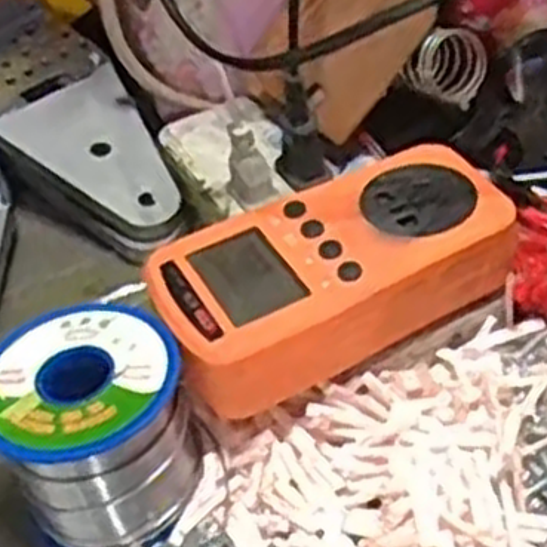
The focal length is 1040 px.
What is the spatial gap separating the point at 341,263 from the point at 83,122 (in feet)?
0.636

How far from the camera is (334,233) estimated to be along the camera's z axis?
0.368 meters

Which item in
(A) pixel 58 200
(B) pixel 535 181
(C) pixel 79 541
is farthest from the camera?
(A) pixel 58 200

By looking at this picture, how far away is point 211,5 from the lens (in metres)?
0.496

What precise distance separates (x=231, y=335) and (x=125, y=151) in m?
0.173

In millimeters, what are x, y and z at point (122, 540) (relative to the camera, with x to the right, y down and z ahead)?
(-52, 92, 361)

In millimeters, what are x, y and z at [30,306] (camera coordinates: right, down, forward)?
(-107, 15, 472)

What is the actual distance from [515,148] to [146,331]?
0.217 meters

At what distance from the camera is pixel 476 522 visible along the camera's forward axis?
1.092 feet

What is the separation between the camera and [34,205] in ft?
1.713

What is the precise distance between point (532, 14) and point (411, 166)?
0.144 metres

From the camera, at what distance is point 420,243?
0.359 m

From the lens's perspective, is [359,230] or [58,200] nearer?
[359,230]

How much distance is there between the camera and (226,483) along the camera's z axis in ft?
1.183

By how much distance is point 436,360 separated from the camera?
1.250 ft

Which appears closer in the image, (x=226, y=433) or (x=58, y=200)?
(x=226, y=433)

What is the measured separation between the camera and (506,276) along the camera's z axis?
0.376m

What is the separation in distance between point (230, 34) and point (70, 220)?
0.381ft

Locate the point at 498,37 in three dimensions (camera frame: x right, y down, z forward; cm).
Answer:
(10.6, -11.1, 48.9)

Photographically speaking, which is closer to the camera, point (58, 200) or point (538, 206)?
point (538, 206)

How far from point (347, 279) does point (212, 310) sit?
4.7 centimetres

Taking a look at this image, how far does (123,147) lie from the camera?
0.488 meters

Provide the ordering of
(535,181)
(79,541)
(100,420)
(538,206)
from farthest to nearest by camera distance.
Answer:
(535,181), (538,206), (79,541), (100,420)
